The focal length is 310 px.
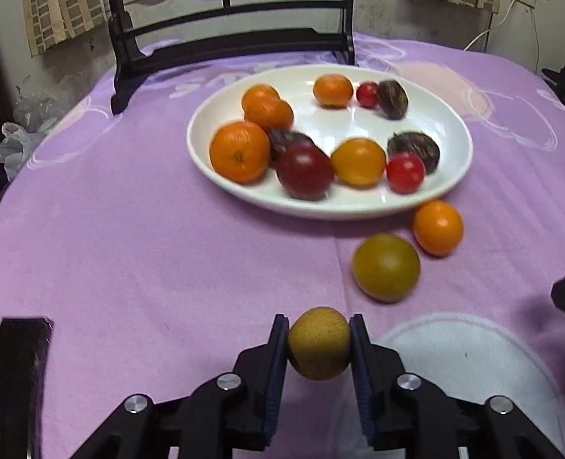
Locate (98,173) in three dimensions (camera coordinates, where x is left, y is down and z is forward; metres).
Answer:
(0.194, -0.061, 0.277)

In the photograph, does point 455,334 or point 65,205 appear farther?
point 65,205

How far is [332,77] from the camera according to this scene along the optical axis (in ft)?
0.97

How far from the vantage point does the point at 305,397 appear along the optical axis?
0.14 metres

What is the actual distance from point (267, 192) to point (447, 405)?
0.19m

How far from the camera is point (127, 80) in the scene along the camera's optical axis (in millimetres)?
396

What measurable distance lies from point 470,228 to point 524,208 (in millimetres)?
77

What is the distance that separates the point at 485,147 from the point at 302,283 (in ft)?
0.83

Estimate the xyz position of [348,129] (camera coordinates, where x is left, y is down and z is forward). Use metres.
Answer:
(-0.063, -0.099, 0.285)

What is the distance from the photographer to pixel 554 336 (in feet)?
0.45

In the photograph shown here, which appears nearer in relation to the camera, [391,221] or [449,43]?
[391,221]

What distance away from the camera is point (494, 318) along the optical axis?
15.4 centimetres

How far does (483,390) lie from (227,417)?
0.15 meters

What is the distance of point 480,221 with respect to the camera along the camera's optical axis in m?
0.21

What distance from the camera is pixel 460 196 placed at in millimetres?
225

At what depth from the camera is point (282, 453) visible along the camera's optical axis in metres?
0.12

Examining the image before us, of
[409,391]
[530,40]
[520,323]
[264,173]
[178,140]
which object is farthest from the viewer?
[530,40]

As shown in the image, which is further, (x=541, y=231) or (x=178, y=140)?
(x=178, y=140)

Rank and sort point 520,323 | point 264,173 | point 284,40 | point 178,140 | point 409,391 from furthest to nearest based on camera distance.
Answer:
point 284,40 → point 178,140 → point 264,173 → point 520,323 → point 409,391

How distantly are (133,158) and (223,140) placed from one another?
13.9cm

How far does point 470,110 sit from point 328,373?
1.201 ft

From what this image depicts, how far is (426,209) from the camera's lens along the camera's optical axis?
18.0cm

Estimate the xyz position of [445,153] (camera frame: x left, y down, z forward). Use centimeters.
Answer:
(-14.4, -7.1, 24.2)
